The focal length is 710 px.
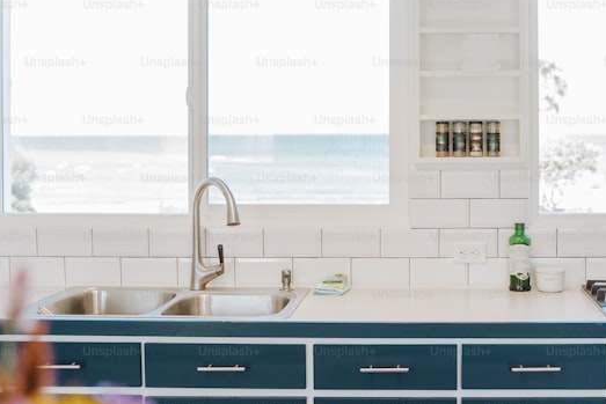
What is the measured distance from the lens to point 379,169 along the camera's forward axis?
118 inches

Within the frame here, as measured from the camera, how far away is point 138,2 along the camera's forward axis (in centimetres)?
314

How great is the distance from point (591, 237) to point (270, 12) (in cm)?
165

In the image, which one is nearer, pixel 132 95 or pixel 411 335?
pixel 411 335

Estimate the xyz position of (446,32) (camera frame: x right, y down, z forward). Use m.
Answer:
(0.59, -0.69, 2.83)

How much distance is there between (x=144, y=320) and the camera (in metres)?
2.56

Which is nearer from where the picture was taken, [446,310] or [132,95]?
[446,310]

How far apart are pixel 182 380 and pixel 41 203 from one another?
3.95ft

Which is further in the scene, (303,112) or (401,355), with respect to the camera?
(303,112)

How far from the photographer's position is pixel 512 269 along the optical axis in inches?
110

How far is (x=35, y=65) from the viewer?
326 cm

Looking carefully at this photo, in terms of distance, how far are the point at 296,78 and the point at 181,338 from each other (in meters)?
1.18

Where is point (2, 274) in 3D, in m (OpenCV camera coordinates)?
(-1.25, 0.30, 3.27)

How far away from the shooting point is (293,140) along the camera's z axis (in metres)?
3.07

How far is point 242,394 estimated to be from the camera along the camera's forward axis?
2.51m

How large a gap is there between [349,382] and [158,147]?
1.35 meters

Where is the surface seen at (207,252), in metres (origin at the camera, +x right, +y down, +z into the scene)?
(-0.39, 0.21, 3.10)

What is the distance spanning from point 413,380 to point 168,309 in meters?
0.98

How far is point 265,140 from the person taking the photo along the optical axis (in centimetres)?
309

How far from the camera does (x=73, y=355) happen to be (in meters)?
2.60

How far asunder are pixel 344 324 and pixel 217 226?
0.87 meters
